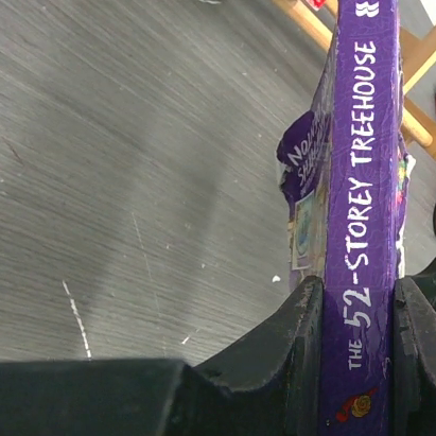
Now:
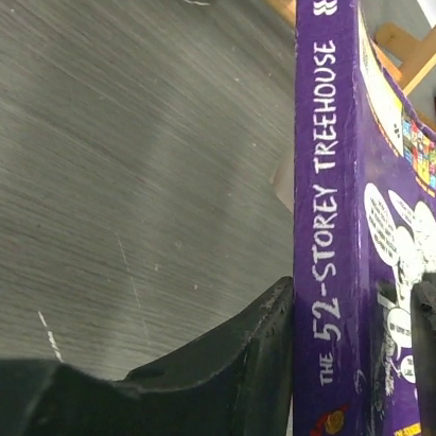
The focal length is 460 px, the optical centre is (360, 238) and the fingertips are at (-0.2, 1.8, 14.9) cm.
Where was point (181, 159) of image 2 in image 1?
[192, 147]
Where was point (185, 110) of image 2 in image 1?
[196, 102]
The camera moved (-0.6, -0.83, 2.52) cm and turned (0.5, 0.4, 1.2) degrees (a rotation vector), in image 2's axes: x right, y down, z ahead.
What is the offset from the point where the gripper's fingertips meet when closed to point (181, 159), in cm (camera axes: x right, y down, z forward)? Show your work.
Match in image 1: (192, 147)
Lens distortion: small
With the camera's turn undone = (192, 147) rotated by (-0.5, -0.4, -1.2) degrees = (187, 155)
Parallax in x = 187 - 181 = 6 px, too small to triangulate
Depth: about 32.7 cm
Right of the camera = (x - centre x) * depth / focal length = (181 - 360) * 32.7 / 460 = -12.7 cm
Down from the camera = (y - centre y) * depth / focal length = (159 - 238) * 32.7 / 460 = -5.6 cm
From the fingertips = (right, down, depth) - fingertips = (-12.7, -5.6, 32.7) - (-0.2, 1.8, 14.9) = (-12.5, -7.4, 17.8) cm
Between the fingers? no
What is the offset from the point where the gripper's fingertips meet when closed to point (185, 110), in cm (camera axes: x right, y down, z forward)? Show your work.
Match in image 1: (196, 102)
Lens distortion: small
With the camera's turn undone = (196, 102) rotated by (-0.5, -0.4, -1.2) degrees = (190, 110)
Parallax in x = 190 - 185 = 5 px, too small to triangulate
Depth: about 33.2 cm
Right of the camera = (x - centre x) * depth / focal length = (185 - 360) * 33.2 / 460 = -12.6 cm
Down from the camera = (y - centre y) * depth / focal length = (110 - 238) * 33.2 / 460 = -9.2 cm
From the fingertips = (right, down, depth) - fingertips = (-12.6, -9.2, 33.2) - (-0.2, 1.8, 14.9) = (-12.4, -11.0, 18.3) cm
Between the fingers? no
